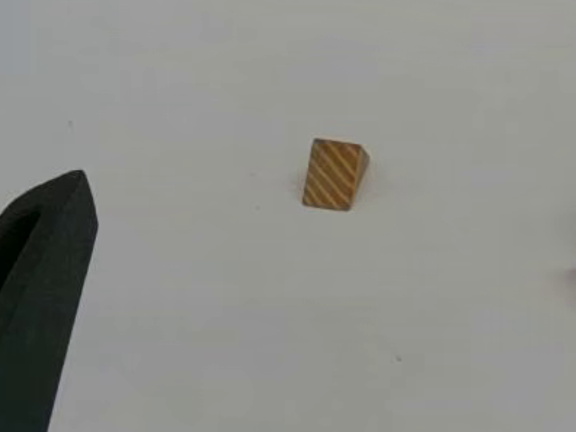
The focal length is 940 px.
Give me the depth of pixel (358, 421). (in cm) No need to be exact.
Approximately 36 cm.

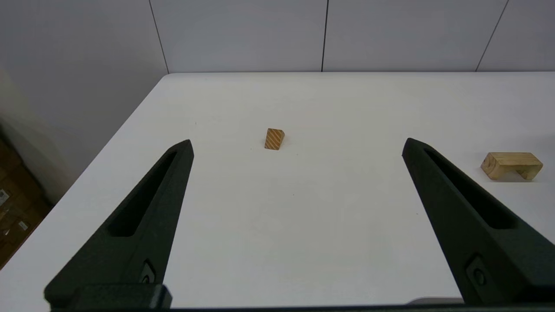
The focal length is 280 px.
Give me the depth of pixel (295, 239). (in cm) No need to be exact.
Approximately 33 cm.

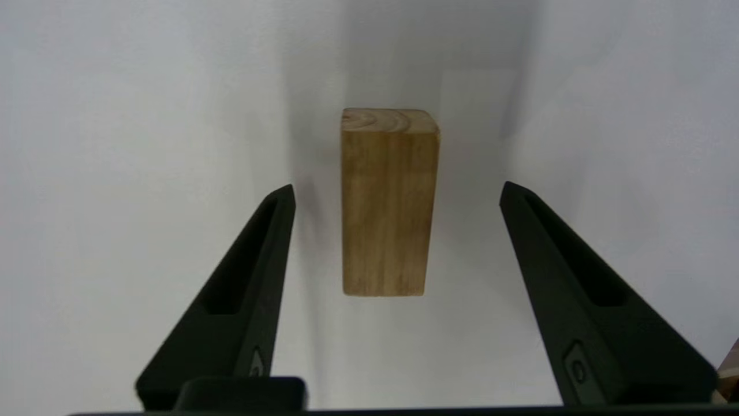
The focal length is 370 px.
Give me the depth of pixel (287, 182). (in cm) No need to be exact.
Approximately 14 cm.

